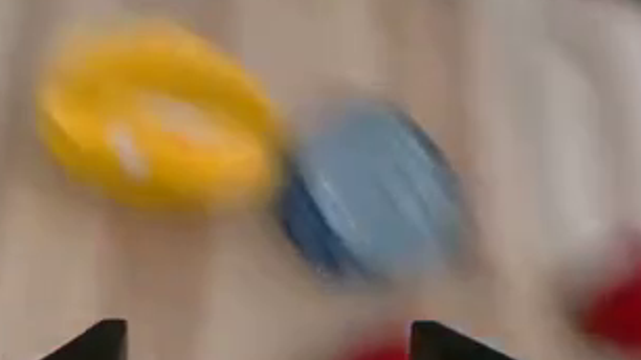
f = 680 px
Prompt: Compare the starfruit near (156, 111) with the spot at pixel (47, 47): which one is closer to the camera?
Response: the starfruit near (156, 111)

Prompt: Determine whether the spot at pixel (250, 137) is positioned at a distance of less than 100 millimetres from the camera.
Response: no

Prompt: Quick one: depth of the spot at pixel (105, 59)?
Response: 25.6 centimetres

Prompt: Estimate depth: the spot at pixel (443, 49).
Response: 44.7 centimetres

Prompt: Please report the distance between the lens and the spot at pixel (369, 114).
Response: 35.0 centimetres

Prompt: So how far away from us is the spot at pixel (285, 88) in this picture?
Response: 36.3 centimetres

